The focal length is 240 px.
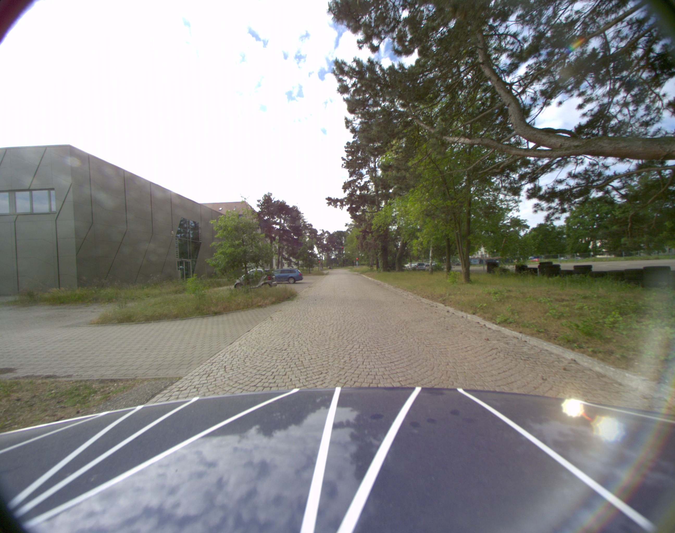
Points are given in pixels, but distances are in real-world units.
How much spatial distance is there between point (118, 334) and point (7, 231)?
755 inches

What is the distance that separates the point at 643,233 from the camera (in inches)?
301

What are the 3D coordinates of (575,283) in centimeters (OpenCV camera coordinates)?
(1049, 63, 1051)

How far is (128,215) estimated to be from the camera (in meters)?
20.0

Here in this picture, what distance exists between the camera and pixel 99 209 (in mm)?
17610

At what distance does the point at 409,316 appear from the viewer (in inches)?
291

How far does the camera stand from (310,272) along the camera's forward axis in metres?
45.3

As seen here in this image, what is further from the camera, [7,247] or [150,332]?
[7,247]

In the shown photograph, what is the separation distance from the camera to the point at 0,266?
15883 mm

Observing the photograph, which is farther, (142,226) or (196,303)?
(142,226)

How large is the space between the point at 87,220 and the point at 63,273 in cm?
387

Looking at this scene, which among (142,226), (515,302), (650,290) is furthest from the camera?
(142,226)

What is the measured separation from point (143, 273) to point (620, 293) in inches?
1188

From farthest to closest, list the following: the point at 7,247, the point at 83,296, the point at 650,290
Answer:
the point at 7,247 → the point at 83,296 → the point at 650,290

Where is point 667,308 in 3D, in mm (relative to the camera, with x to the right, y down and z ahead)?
(8094, 962, 5841)

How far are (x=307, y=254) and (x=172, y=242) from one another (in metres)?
23.7

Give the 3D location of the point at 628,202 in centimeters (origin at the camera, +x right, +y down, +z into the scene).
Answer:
(956, -220, 783)

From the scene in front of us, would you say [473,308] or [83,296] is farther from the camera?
[83,296]

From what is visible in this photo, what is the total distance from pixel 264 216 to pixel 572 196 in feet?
168

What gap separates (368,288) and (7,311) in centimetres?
1782

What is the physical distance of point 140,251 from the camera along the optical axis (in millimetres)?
21058

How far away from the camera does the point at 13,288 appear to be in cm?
1596

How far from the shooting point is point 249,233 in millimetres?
13177
